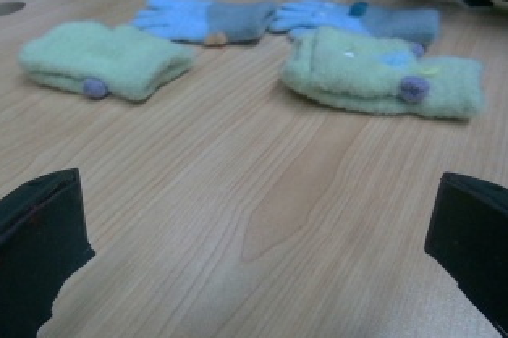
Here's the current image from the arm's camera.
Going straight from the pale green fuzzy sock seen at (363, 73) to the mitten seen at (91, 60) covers 176 mm.
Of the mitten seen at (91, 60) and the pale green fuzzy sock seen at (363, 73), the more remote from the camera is the mitten.
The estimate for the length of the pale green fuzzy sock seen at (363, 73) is 112 mm.
